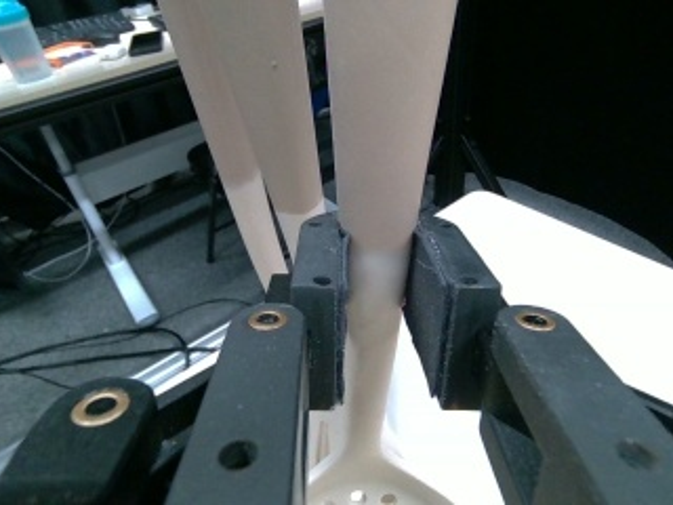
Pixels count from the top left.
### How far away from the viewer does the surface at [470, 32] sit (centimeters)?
About 129.6 cm from the camera.

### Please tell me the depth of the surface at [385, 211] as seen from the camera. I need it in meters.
Close to 0.094 m.

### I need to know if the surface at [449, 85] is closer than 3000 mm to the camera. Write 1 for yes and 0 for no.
1

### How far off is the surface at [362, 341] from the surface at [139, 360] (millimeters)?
About 1380 mm, straight-line.

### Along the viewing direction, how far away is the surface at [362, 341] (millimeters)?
121 mm.

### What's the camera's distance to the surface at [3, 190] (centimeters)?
Maybe 172.8 cm.

